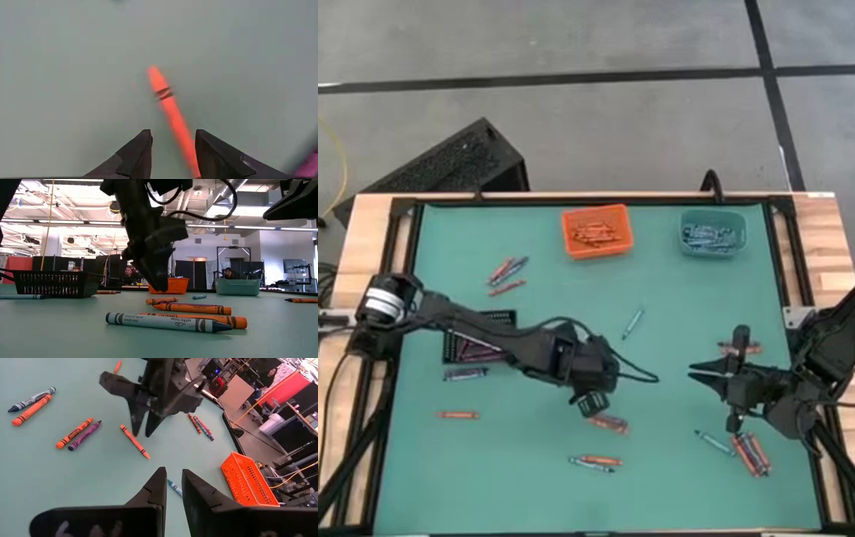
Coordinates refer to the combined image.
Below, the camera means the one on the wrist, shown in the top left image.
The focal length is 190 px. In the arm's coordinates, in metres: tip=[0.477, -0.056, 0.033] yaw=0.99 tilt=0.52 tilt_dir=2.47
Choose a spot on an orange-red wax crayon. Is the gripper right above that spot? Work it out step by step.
Orange-red wax crayon: at (175, 125)
Spot straight below the gripper: (167, 139)
Offset right in the image ≈ 0.005 m
Offset up in the image ≈ 0.011 m
Image right, in the arm's axes = (cos(yaw), sin(yaw)) = (cos(0.99), sin(0.99)) = (0.549, 0.836)
Image up, in the arm's axes = (-sin(yaw), cos(yaw)) = (-0.836, 0.549)
Move = offset right × image right + offset up × image up = 0.005 × (0.549, 0.836) + 0.011 × (-0.836, 0.549) = (-0.006, 0.010) m
Target = tip + move = (0.477, -0.056) + (-0.006, 0.010) = (0.471, -0.046) m
Length of the move = √((-0.006)² + 0.010²) = 0.012 m
Lined up (within 0.02 m)? 0.012 < 0.02, so yes
